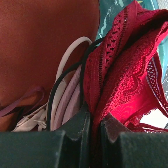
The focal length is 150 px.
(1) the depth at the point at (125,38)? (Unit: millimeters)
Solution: 100 mm
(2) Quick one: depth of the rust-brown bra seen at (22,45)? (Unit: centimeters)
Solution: 13.5 cm
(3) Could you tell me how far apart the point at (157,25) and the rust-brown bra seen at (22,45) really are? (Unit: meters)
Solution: 0.109 m
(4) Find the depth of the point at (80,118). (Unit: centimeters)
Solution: 9.7 cm
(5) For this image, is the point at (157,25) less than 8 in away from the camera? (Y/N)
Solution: Y
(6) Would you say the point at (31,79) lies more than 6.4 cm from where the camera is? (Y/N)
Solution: Y
